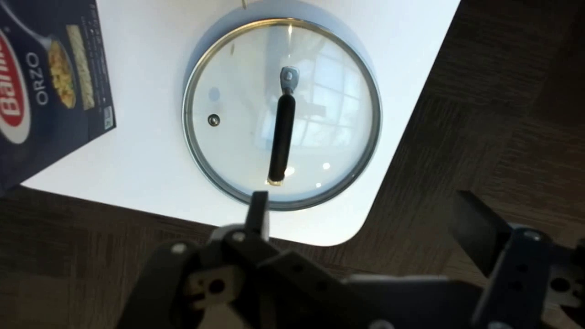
which is nearer, point x=24, y=69 or point x=130, y=198
point x=24, y=69

Do you think point x=475, y=232 or point x=26, y=239 is closer to the camera?
point x=475, y=232

Relative to point x=265, y=61, how far back does point x=156, y=226 sit? (Unit: cm) Leave out the unit.
80

If you stretched a string from point x=419, y=140 straight to point x=265, y=61, how long would it be? (Unit: cm) Leave out the unit.
83

What depth does the camera see point x=419, y=140 at? (Unit: cm) Leave out the unit.
100

